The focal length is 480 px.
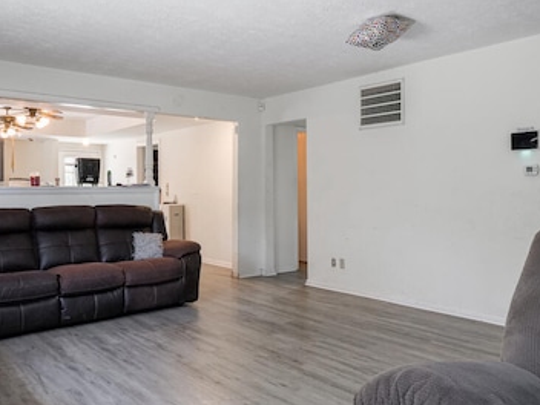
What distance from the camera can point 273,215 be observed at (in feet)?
21.7

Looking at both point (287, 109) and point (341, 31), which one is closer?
point (341, 31)

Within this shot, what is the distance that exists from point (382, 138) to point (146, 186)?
2805mm

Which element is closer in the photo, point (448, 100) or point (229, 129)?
point (448, 100)

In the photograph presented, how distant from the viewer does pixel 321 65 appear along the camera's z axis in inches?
187

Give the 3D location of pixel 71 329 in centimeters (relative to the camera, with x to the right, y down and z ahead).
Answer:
(-171, 108, 416)

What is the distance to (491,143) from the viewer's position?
416cm

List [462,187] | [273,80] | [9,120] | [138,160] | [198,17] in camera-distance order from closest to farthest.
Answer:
1. [198,17]
2. [462,187]
3. [273,80]
4. [9,120]
5. [138,160]

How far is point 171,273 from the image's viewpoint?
468cm

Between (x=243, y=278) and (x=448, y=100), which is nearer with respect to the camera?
(x=448, y=100)

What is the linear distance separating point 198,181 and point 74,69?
122 inches

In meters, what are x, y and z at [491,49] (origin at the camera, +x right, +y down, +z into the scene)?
(1.95, -1.35, 4.11)

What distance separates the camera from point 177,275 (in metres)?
4.73

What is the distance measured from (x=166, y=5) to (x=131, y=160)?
6662 mm

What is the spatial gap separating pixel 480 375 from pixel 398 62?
12.8ft

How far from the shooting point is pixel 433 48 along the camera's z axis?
4.19 meters

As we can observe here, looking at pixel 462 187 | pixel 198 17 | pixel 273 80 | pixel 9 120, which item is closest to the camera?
pixel 198 17

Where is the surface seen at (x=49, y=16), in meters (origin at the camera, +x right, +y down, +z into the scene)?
(-1.56, -1.33, 3.37)

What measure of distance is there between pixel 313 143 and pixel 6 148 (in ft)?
19.6

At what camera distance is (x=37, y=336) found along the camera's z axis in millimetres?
3958

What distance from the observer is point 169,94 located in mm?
5746

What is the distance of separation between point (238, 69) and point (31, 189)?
2441 mm

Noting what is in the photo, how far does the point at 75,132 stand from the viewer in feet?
28.8
